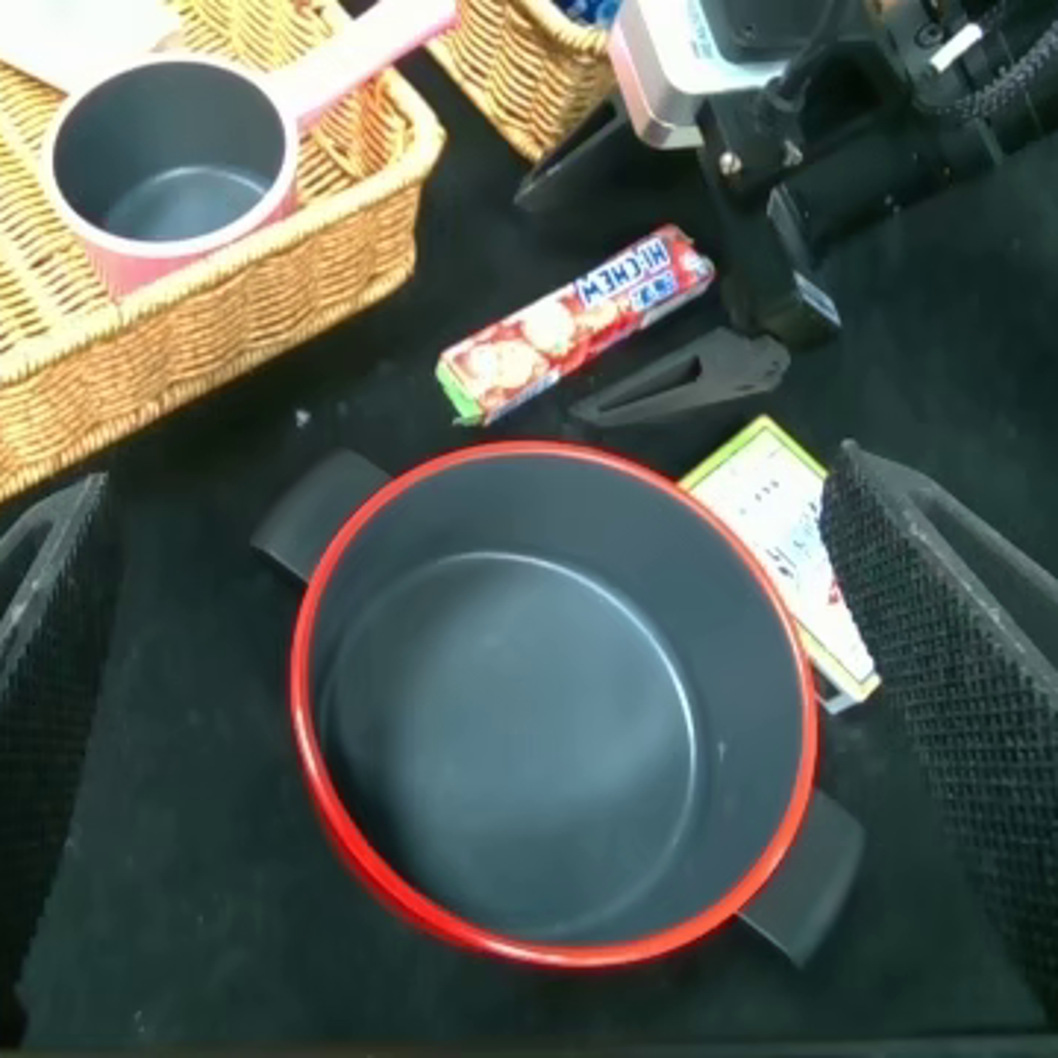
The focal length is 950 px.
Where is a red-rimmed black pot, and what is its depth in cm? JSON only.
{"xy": [553, 709], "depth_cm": 32.1}
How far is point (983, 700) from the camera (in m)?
0.095
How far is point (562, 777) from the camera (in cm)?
31.2
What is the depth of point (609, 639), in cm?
33.2
